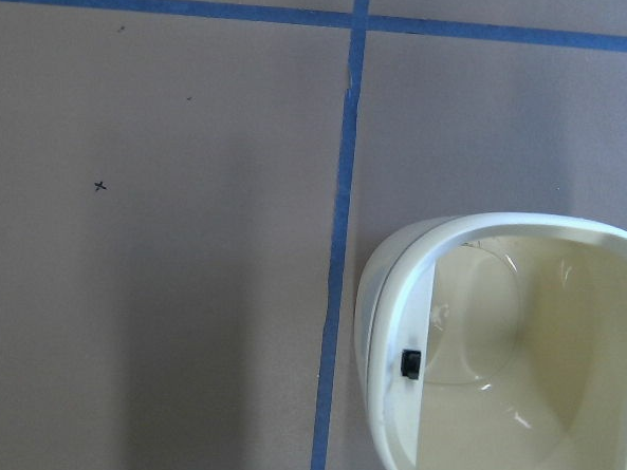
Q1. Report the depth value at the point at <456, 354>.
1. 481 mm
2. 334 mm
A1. 2

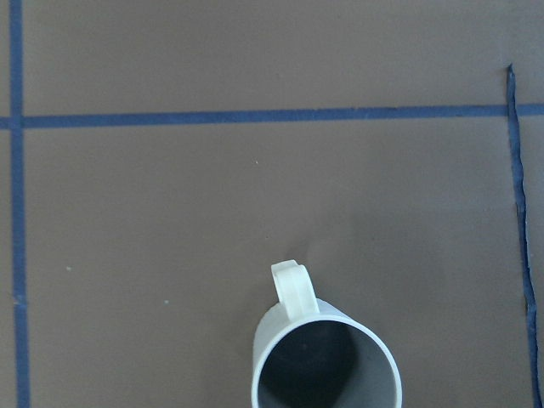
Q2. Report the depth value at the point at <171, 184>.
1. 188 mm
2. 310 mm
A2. 2

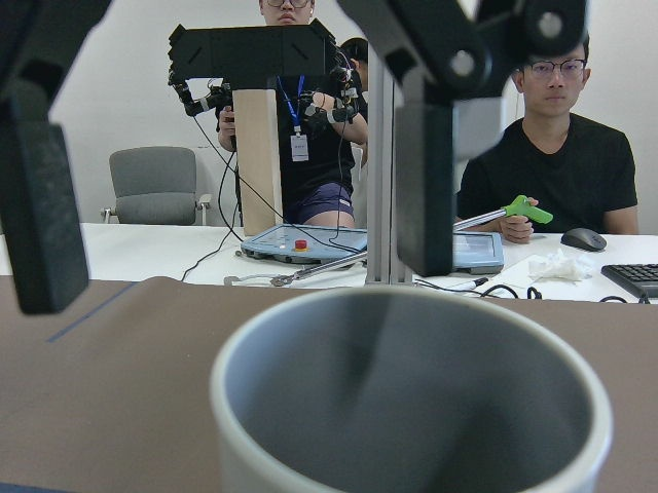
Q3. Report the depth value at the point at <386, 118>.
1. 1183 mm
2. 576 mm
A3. 2

